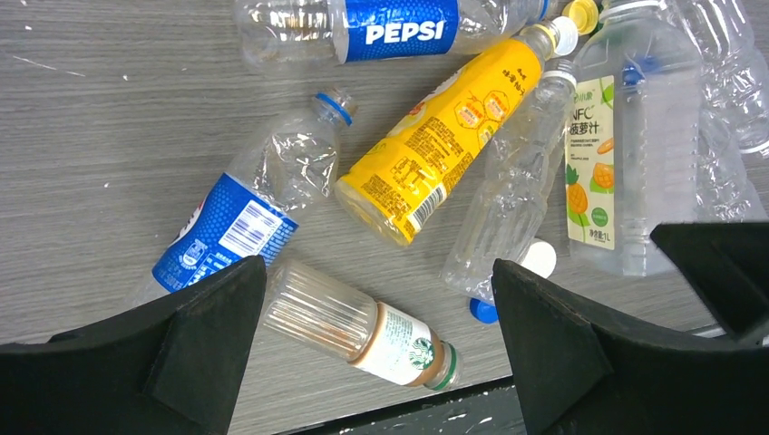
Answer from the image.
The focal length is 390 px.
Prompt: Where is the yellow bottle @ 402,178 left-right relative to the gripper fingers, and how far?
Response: 0.6 inches right

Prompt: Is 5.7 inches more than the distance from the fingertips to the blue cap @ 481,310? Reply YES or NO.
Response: NO

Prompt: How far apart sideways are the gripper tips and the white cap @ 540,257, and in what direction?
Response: 5.8 inches right

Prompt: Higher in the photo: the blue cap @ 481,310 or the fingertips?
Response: the fingertips

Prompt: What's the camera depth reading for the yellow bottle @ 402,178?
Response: 9.7 inches

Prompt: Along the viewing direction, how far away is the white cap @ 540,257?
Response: 14.1 inches

